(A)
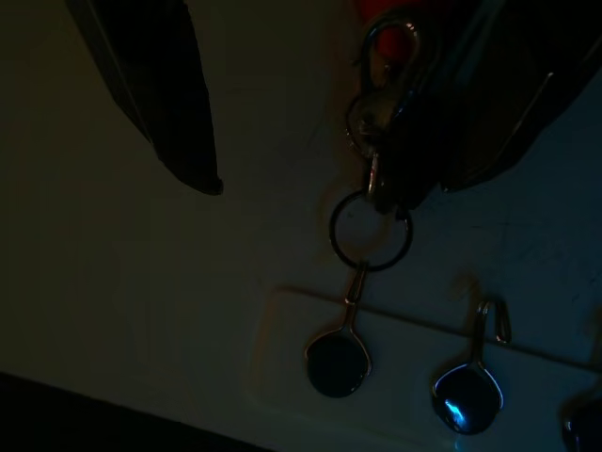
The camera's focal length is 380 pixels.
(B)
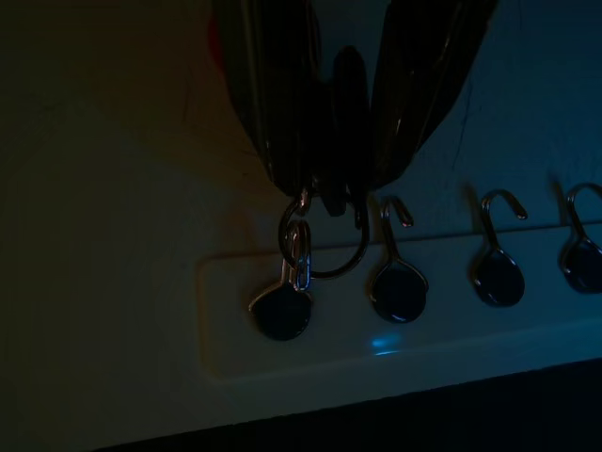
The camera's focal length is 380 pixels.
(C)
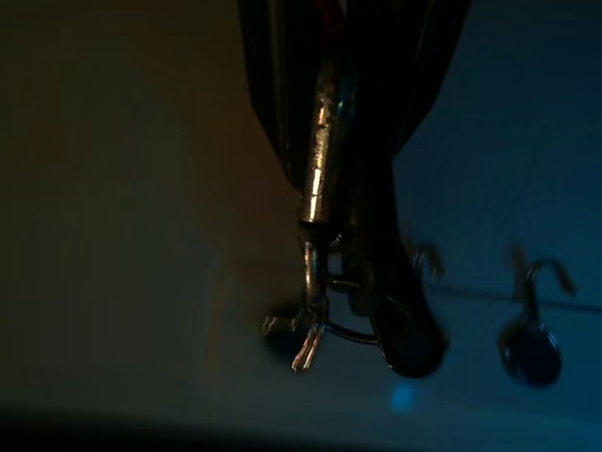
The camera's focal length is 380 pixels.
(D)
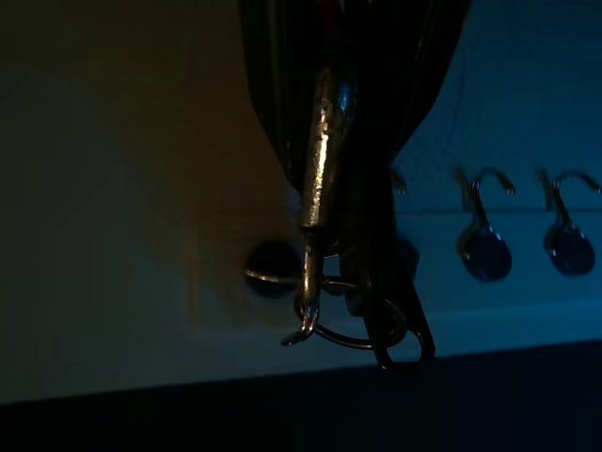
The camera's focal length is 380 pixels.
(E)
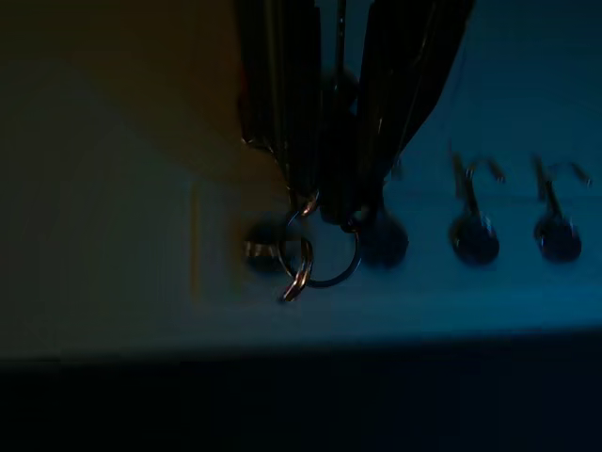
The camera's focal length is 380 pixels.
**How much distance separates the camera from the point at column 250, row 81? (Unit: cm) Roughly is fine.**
7

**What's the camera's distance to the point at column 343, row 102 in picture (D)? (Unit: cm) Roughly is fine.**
6

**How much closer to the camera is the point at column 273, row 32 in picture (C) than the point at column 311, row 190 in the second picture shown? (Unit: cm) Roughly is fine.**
3

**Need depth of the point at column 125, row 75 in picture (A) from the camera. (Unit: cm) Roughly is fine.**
7

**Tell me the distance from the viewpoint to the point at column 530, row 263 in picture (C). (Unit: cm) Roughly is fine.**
13

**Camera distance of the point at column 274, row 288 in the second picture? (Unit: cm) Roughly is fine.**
12

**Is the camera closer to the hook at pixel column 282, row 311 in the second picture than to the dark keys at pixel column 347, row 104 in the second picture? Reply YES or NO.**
NO

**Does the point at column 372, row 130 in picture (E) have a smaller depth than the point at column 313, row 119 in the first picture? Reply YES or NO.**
YES

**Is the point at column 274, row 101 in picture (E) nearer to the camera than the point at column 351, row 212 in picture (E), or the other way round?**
point at column 274, row 101 in picture (E)

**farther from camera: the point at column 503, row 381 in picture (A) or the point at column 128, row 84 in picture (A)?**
point at column 503, row 381 in picture (A)

